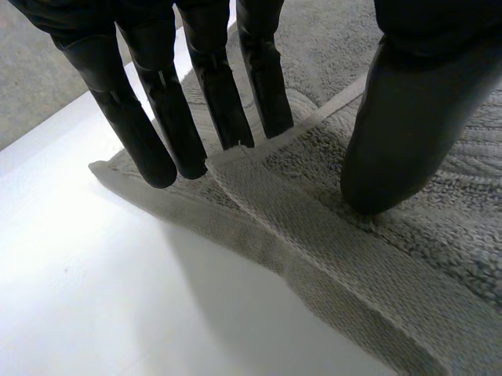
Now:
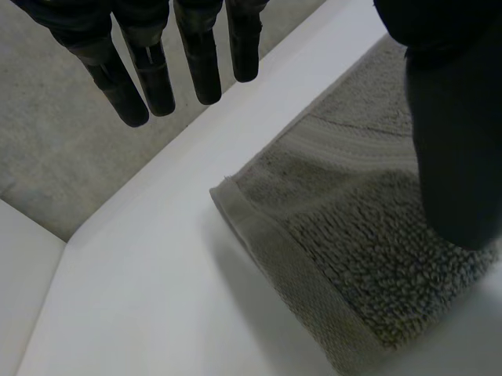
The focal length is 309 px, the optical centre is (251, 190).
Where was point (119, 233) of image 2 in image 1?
[13, 191]
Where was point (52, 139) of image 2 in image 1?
out of view
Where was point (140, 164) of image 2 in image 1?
[53, 109]
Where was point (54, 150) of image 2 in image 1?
out of view
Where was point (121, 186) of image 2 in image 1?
[27, 131]
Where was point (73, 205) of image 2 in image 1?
out of view
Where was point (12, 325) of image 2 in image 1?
out of view
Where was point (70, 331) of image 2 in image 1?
out of view
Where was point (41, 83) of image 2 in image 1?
out of view
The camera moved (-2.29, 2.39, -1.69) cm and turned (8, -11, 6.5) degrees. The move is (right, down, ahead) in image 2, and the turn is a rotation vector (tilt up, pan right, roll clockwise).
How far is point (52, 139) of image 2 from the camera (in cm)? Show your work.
Match in image 1: out of view, so can't triangulate
Depth: about 56.0 cm
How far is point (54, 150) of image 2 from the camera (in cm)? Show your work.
Match in image 1: out of view, so can't triangulate
Depth: about 56.6 cm
